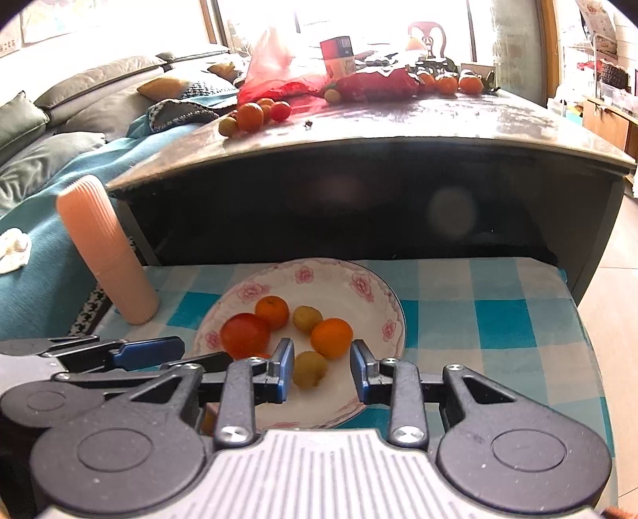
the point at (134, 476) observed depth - 37 millimetres
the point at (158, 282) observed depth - 391 millimetres
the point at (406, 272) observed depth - 307 millimetres
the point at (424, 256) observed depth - 313 millimetres
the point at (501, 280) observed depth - 269 millimetres
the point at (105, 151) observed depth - 518 millimetres
